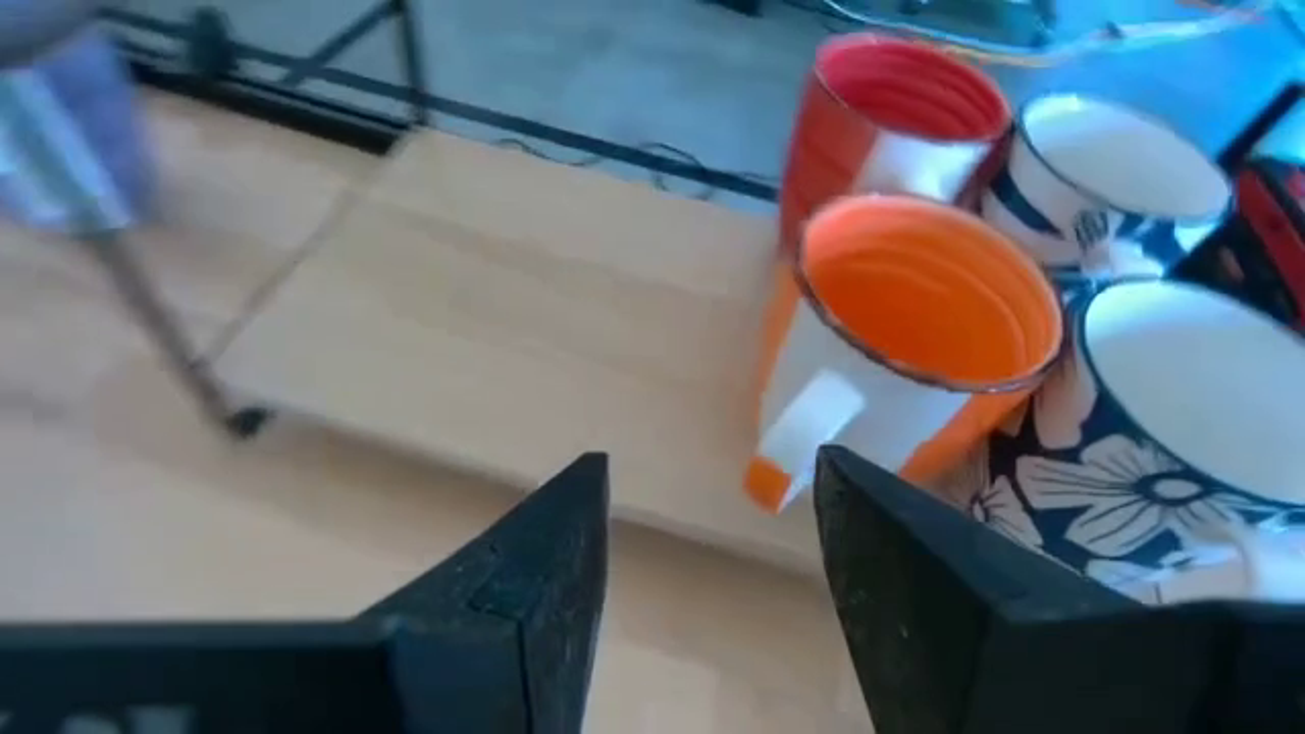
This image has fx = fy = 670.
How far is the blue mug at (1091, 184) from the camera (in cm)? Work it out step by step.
Actual size ≈ 7.9 cm
Edges: (1016, 122), (1179, 258)
Size in the image = √((1179 − 1016)² + (258 − 122)²) = 212 px
Depth = focal length × actual size ÷ size in the image = 670 × 7.9 ÷ 212 = 25.0 cm
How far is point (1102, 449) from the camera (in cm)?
18.9
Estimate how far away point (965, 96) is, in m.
0.296
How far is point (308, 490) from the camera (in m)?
0.293
